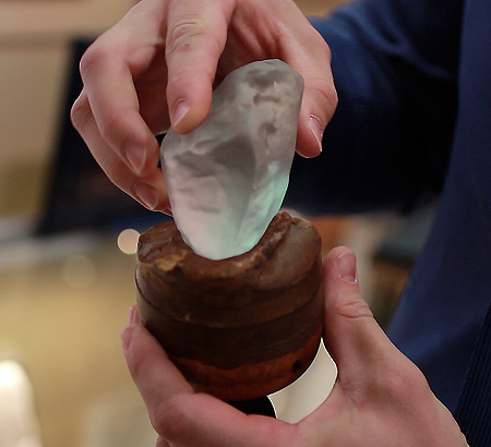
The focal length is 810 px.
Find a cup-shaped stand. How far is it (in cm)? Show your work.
Pixel: (235, 307)
Endpoints: (139, 294), (320, 318)
Size in pixels = √((320 − 139)² + (318 − 294)²) = 183 px
Physical size ≈ 8.3 cm
Distance from the camera = focal length × physical size / size in pixels = 810 × 8.3 / 183 = 36.7 cm
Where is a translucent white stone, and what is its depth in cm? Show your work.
Pixel: (236, 160)
Endpoints: (196, 252), (277, 60)
Size in pixels = √((277 − 196)² + (252 − 60)²) = 208 px
Physical size ≈ 9.5 cm
Distance from the camera = focal length × physical size / size in pixels = 810 × 9.5 / 208 = 37.0 cm
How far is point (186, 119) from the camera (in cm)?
35.7
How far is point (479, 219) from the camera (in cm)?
48.7
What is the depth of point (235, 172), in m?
0.367
